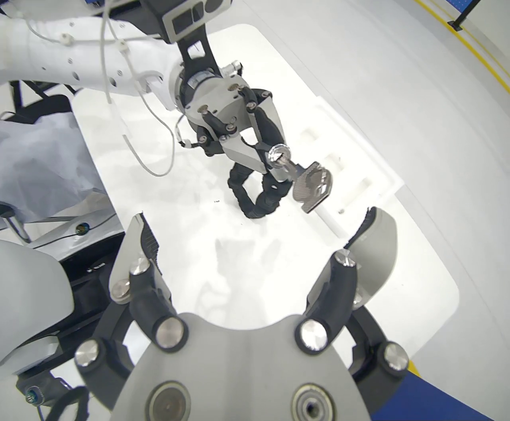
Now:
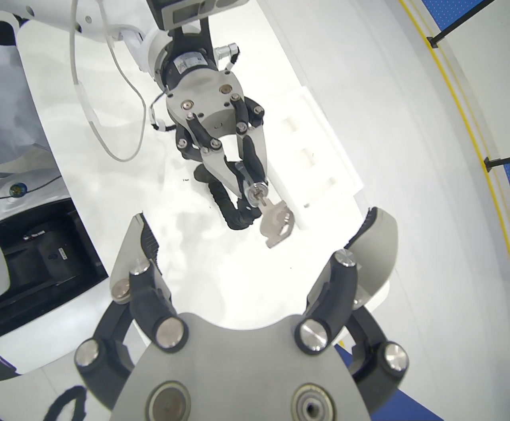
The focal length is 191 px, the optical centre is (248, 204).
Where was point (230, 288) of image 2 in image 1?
[270, 306]
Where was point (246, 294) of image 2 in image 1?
[288, 312]
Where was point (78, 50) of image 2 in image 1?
[121, 106]
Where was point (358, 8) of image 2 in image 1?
[367, 13]
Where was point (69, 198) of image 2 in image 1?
[123, 232]
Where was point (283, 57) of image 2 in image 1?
[294, 74]
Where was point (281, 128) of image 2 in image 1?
[302, 138]
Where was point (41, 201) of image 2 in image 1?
[101, 236]
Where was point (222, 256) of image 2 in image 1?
[258, 272]
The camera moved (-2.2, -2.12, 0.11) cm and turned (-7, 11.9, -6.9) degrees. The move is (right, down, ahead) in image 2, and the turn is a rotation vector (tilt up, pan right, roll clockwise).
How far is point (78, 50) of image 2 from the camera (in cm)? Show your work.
In image 1: (121, 106)
Lens distortion: too large to triangulate
Estimated depth ≈ 37.6 cm
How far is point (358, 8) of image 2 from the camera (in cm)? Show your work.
In image 1: (367, 13)
Lens distortion: too large to triangulate
Estimated depth ≈ 148.9 cm
